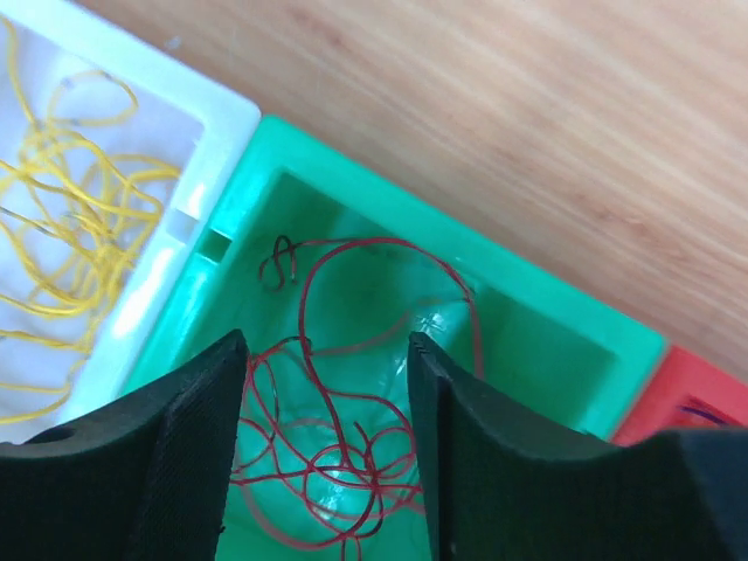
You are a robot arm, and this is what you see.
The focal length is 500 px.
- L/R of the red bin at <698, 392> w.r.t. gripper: Right.
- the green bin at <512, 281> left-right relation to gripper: Right.
